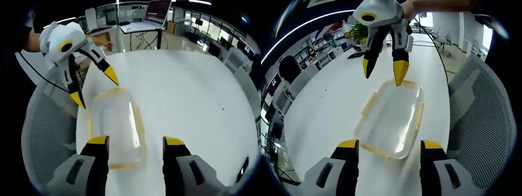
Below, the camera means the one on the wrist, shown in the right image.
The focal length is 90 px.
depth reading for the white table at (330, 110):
29.0 centimeters.
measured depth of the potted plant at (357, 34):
56.6 centimeters.
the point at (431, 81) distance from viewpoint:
31.5 centimeters.
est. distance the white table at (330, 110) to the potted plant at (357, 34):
69.4 centimeters.
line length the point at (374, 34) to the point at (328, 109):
32.6 centimeters.
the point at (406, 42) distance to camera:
12.1 centimeters.
